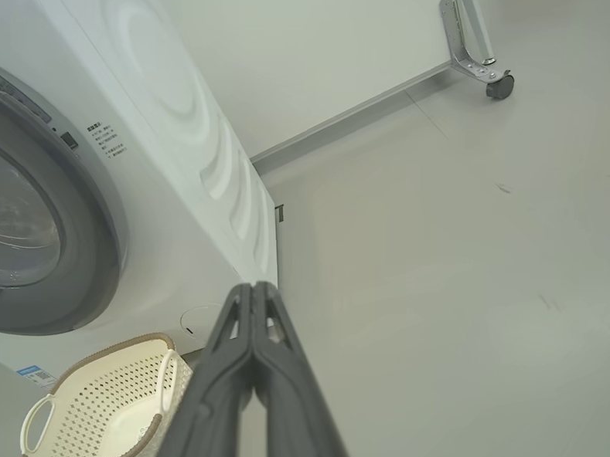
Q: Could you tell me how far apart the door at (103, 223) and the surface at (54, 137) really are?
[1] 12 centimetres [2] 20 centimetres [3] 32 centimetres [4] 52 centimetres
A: 1
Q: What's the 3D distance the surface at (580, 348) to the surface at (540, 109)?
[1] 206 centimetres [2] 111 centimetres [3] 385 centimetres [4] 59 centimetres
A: 4
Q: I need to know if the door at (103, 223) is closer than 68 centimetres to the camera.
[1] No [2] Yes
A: 2
